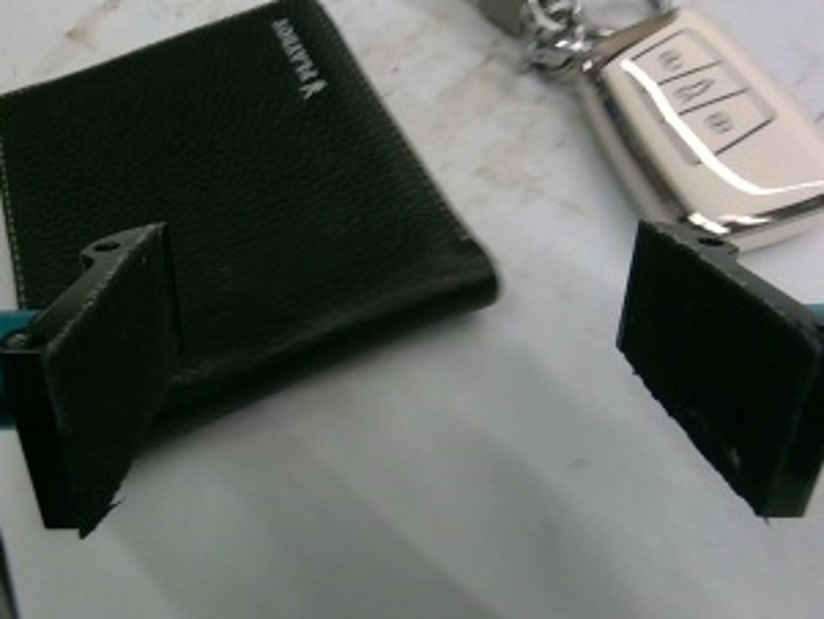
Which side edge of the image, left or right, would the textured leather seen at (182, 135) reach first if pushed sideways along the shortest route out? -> Left.
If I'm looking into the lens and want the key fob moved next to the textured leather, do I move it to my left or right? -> Right.
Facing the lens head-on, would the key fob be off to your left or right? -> Left.
